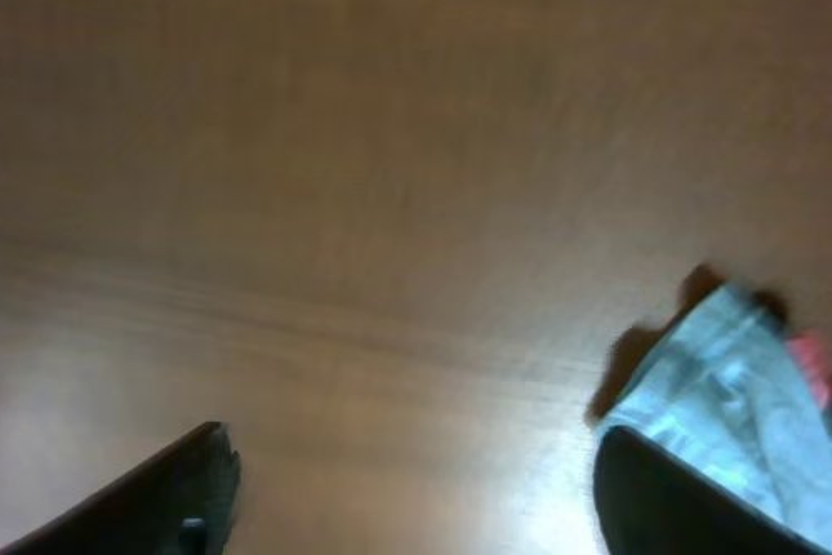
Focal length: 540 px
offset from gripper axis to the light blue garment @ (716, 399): Right: 14.3 cm / down: 9.8 cm
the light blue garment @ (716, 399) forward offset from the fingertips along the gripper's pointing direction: 13.3 cm
